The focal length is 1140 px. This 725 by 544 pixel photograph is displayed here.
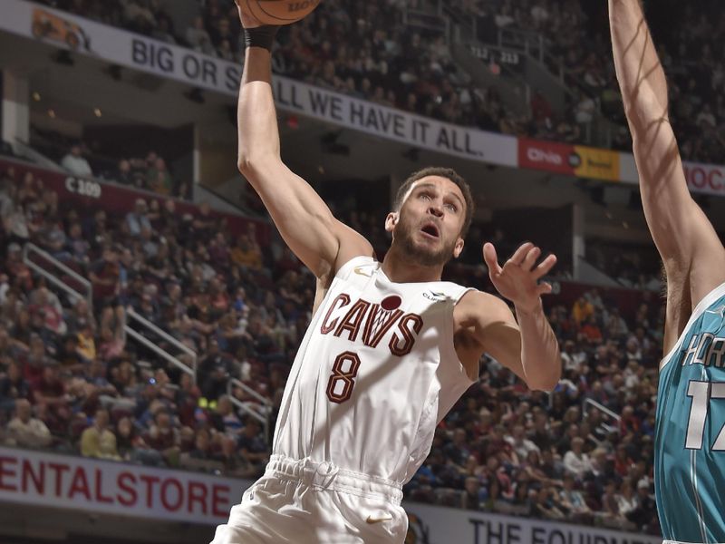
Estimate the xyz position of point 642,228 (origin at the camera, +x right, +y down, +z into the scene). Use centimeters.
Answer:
(532, -82, 2161)

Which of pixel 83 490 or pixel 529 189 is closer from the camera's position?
pixel 83 490

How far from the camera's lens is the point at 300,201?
419 cm

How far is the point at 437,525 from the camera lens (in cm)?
1211

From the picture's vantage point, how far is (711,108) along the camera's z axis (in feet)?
68.3

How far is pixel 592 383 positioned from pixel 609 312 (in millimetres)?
2780

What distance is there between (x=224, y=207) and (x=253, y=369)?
14.3 ft

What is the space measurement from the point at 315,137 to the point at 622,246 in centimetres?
676

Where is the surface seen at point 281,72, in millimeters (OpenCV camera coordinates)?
(-1192, -2936, 16688)

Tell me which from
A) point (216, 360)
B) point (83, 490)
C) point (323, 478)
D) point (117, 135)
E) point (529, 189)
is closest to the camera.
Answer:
point (323, 478)

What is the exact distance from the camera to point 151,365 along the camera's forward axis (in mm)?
12414

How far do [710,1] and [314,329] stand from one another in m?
20.1

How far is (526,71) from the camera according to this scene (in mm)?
20859

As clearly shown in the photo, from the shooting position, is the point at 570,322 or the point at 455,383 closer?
the point at 455,383

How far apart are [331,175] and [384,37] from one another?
2.48 m

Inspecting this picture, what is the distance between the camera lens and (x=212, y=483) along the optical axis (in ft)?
36.9

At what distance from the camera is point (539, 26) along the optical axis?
21438mm

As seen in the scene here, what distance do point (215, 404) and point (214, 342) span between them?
0.91 meters

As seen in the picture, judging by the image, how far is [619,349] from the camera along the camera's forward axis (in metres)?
17.3

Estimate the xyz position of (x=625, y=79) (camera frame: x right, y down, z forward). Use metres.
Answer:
(0.71, -0.52, 3.07)

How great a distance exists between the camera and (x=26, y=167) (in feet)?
44.9

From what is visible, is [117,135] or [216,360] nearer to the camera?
[216,360]

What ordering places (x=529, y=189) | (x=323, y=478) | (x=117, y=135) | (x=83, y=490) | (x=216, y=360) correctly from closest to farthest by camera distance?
(x=323, y=478)
(x=83, y=490)
(x=216, y=360)
(x=117, y=135)
(x=529, y=189)
